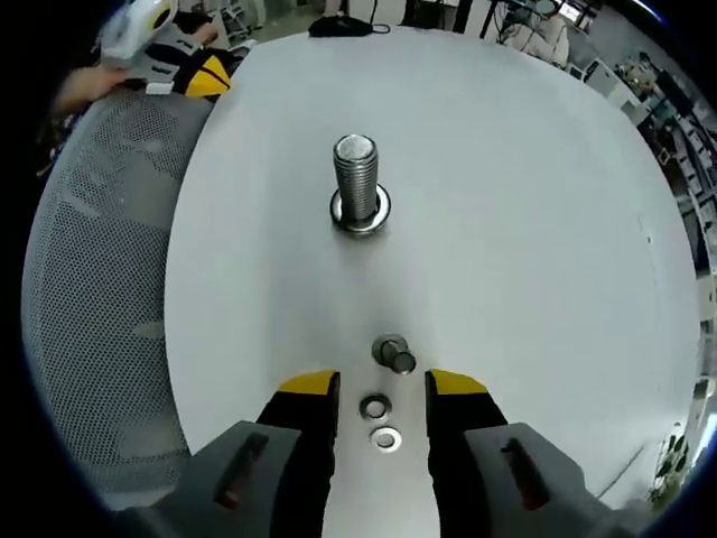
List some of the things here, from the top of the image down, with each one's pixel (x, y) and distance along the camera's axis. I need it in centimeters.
silver metal bolt: [360, 206]; 12.2 cm
silver metal washer: [372, 224]; 13.6 cm
silver metal washer: [374, 407]; 12.1 cm
silver metal washer: [387, 439]; 11.5 cm

